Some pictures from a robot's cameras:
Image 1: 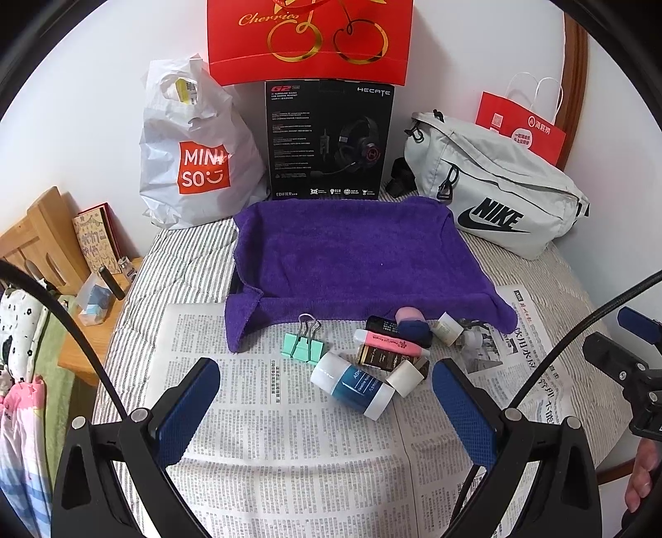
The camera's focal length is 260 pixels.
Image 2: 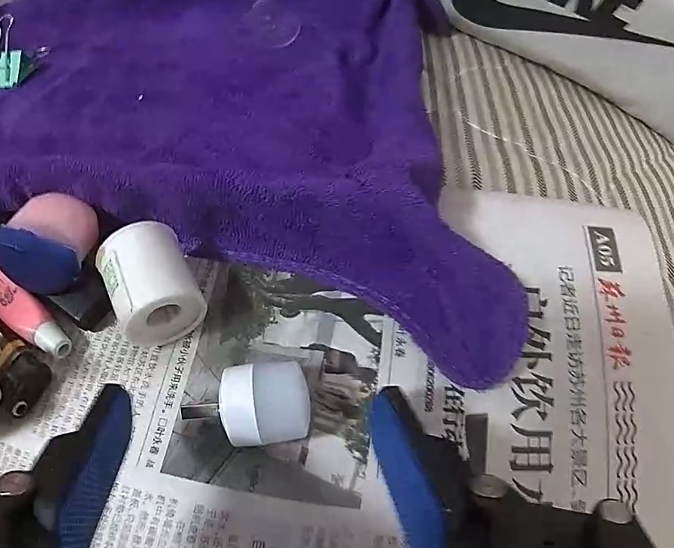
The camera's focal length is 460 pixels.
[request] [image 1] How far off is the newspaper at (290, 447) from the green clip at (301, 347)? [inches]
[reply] 4.2 inches
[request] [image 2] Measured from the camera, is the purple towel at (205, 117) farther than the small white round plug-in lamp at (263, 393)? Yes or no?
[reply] yes
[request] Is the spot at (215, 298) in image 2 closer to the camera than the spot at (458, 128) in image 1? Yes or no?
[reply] yes
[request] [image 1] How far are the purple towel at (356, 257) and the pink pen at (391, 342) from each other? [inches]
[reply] 5.7 inches
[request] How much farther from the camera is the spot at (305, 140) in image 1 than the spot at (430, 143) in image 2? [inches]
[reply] 8.9 inches
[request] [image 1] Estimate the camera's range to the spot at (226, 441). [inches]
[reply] 7.8 inches
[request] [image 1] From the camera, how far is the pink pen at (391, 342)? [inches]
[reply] 10.5 inches
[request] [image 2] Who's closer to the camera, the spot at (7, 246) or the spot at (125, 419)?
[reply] the spot at (125, 419)
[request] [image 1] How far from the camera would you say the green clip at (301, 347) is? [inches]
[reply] 10.3 inches
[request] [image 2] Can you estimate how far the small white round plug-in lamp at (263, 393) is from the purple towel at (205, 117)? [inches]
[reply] 5.7 inches
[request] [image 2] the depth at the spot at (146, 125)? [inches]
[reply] 8.1 inches
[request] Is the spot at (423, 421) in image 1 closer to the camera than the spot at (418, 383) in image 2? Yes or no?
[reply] no
